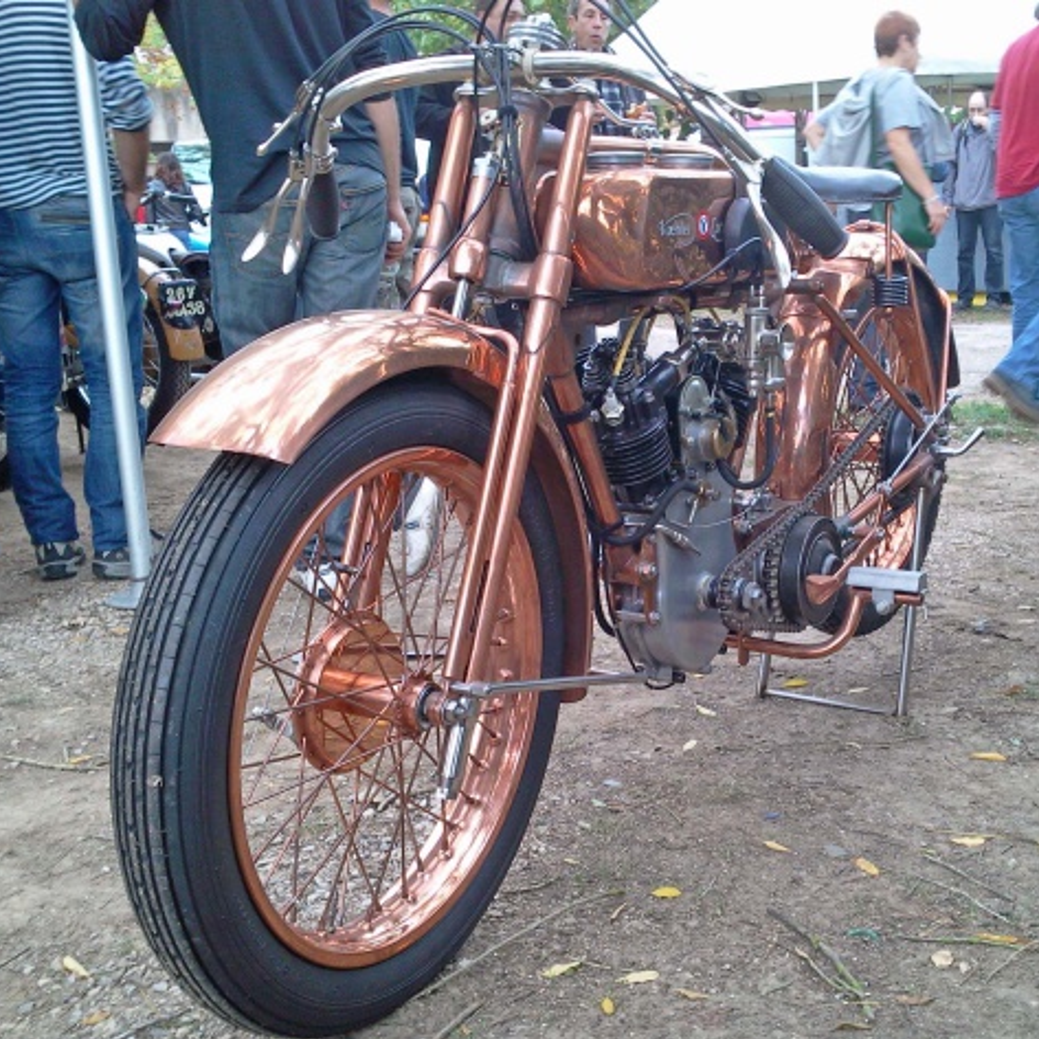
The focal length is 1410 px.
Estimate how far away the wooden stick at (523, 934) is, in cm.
250.4
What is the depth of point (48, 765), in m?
3.338
